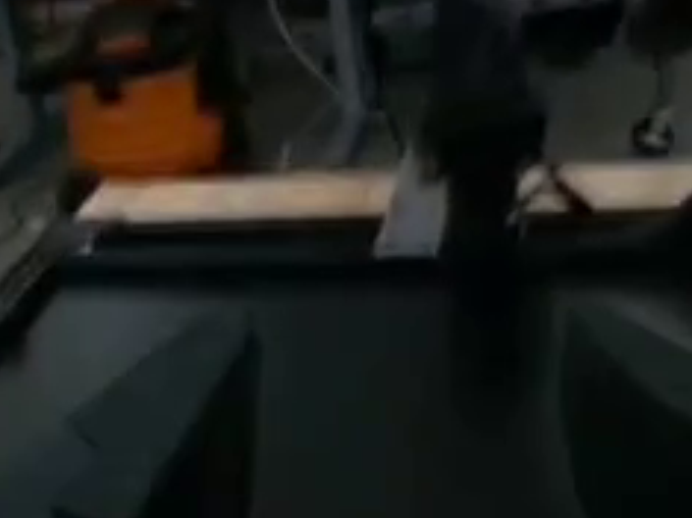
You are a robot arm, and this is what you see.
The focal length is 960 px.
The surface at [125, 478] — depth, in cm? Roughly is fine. approximately 7 cm
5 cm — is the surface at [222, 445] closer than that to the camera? no
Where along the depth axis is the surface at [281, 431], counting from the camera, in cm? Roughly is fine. approximately 61 cm
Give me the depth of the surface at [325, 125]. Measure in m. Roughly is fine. approximately 2.75 m
